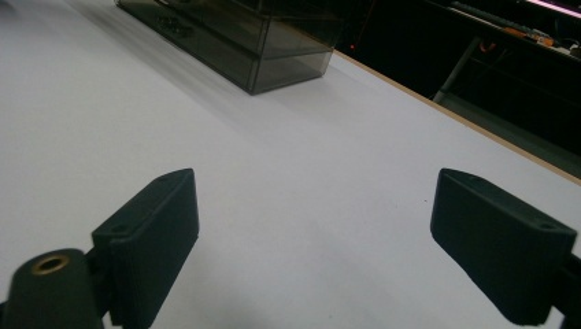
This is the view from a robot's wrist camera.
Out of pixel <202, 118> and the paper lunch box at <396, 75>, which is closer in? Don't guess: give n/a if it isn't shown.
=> n/a
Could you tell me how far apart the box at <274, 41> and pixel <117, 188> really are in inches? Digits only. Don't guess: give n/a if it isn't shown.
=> 7.0
